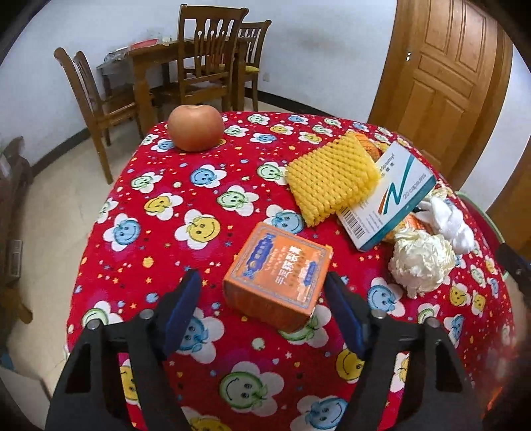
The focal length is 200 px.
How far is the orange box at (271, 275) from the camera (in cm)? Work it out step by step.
Real span ≈ 4.7 cm
Endpoints: (233, 260), (320, 294)
Span in pixels = sqrt((320 - 233)^2 + (294 - 260)^2) = 93 px
Depth = focal length * real span / span in pixels = 200 * 4.7 / 93 = 10.1 cm
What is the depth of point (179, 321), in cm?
7.6
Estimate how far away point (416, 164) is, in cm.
12.0
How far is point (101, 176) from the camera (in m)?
1.056
